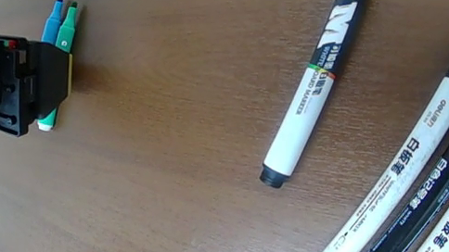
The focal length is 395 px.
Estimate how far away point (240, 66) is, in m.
0.24
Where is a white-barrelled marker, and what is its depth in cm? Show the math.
Pixel: (304, 95)
Endpoints: (310, 57), (340, 70)
Apparent size = sqrt((340 - 310)^2 + (70 - 57)^2) = 33 px
Real size ≈ 1.6 cm
Distance = focal length * real size / apparent size = 395 * 1.6 / 33 = 19.2 cm
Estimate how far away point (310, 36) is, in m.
0.21
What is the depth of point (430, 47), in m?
0.17
